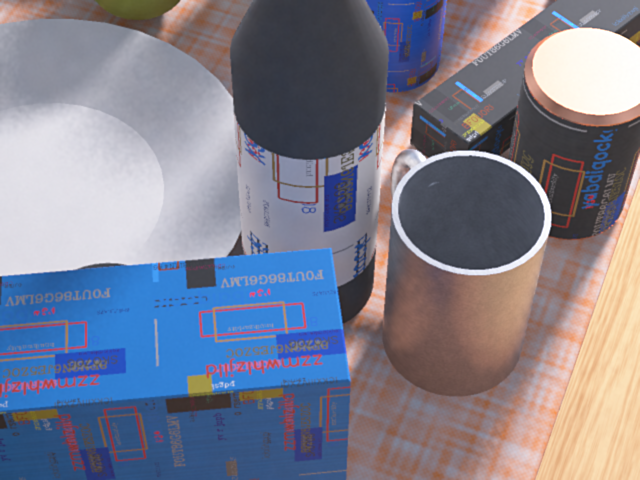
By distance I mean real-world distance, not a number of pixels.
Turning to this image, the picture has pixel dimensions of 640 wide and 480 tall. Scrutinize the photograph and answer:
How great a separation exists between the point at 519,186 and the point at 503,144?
0.147m

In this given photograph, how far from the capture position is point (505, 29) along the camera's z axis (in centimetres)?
91.9

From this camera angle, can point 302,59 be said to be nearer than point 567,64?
Yes

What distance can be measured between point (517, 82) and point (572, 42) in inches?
3.28

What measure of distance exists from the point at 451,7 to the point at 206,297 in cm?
47.4

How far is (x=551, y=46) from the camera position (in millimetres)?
754

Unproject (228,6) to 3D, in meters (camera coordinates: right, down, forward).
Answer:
(-0.063, -0.161, 0.932)

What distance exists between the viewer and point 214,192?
81.1 cm

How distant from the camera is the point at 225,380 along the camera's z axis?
49.4 centimetres

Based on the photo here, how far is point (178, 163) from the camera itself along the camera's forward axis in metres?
0.835

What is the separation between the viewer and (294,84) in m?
0.616

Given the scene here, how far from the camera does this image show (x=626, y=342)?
168.7 centimetres

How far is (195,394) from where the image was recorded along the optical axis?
1.609ft

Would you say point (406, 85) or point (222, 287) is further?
point (406, 85)

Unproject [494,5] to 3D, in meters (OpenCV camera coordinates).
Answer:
(0.121, -0.162, 0.934)

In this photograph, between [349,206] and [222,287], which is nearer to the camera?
[222,287]

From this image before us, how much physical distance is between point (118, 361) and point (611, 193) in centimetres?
37.7
